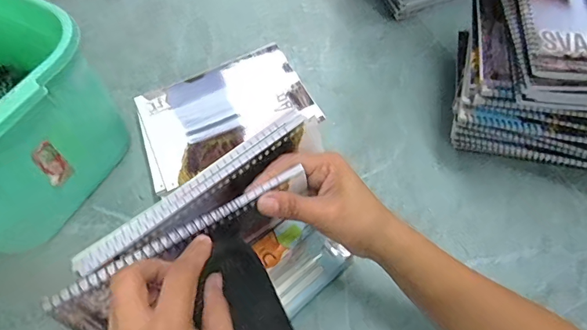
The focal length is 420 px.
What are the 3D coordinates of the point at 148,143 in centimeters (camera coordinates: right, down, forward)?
(-17.3, -2.7, 52.0)

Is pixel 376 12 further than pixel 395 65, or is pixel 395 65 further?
pixel 376 12

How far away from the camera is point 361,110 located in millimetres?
553

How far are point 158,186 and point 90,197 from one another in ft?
0.36

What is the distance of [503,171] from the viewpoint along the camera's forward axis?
50.1cm

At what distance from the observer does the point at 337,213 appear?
1.036 ft

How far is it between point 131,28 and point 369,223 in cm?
52.7

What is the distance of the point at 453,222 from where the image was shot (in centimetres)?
48.1

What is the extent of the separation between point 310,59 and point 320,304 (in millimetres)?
342

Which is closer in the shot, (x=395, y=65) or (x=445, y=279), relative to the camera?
(x=445, y=279)

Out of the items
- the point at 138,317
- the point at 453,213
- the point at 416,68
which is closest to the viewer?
the point at 138,317

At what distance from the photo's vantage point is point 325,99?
0.57 metres

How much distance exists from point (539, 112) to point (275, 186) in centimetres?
29.4

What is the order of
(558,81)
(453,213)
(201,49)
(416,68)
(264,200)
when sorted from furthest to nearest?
(201,49)
(416,68)
(453,213)
(558,81)
(264,200)

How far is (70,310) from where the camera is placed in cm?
30.4

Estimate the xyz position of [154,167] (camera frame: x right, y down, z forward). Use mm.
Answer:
(-160, 1, 505)

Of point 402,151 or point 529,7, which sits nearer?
point 529,7

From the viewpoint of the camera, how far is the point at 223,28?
65.0 centimetres

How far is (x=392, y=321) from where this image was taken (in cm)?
43.7

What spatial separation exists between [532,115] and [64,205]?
53.1 centimetres

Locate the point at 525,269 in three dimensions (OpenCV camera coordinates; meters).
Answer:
(0.246, 0.110, 0.444)

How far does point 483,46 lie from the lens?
434 millimetres

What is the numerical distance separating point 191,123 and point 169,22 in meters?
0.23
